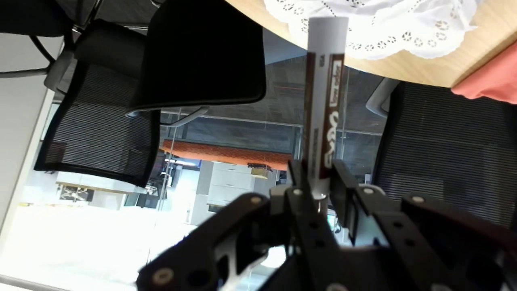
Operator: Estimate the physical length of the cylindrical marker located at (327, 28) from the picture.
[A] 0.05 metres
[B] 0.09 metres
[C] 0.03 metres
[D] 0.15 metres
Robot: [B]
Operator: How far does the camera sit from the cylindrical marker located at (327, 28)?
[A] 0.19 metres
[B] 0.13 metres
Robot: [B]
